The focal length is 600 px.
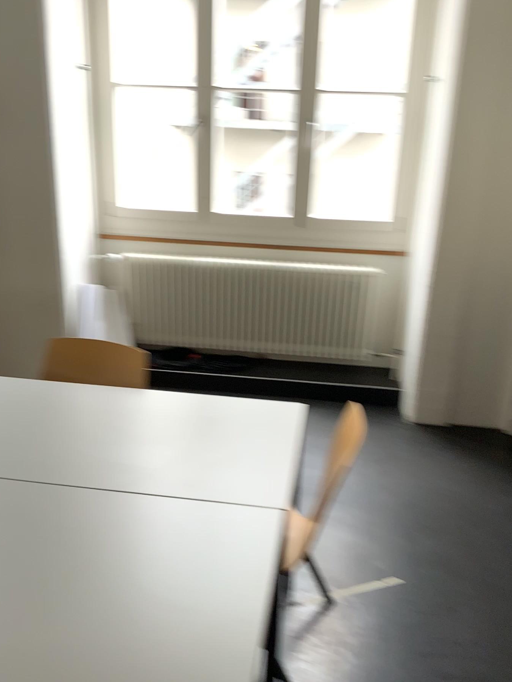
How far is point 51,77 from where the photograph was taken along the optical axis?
329 cm

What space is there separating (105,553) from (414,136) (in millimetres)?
2887

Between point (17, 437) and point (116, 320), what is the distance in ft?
7.00

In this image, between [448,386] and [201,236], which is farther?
[201,236]

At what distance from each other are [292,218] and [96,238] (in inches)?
47.7

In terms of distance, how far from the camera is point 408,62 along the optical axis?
3.26 meters

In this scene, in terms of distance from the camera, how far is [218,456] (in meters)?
1.68

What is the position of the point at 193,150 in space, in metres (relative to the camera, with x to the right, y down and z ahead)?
(-0.39, -1.18, 3.71)

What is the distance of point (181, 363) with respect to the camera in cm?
403

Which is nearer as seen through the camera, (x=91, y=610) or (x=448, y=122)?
(x=91, y=610)

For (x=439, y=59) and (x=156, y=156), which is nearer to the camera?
(x=439, y=59)

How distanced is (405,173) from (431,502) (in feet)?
6.07

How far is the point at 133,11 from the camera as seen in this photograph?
3.54 meters

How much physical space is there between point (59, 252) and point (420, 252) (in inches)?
82.8

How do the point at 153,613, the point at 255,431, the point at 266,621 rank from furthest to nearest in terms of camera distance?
the point at 255,431 → the point at 266,621 → the point at 153,613

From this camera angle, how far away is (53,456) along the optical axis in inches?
64.3

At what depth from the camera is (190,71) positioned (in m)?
3.55

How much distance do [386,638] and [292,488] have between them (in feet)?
2.58

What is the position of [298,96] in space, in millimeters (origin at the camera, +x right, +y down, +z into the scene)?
(250, -1449, 3554)

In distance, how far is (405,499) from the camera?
2784 mm

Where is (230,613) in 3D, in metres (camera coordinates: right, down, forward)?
(-0.05, 0.51, 1.14)

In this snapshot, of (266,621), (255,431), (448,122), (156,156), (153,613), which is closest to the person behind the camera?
(153,613)

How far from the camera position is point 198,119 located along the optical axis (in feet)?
11.9
